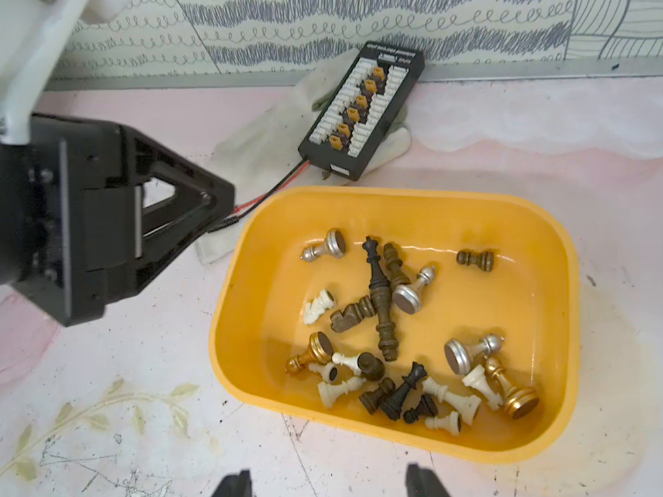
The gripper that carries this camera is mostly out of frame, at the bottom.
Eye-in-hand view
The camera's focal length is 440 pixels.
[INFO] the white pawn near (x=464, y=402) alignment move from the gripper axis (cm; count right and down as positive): [9.7, 13.7]
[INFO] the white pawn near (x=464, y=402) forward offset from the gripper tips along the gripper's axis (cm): 16.3
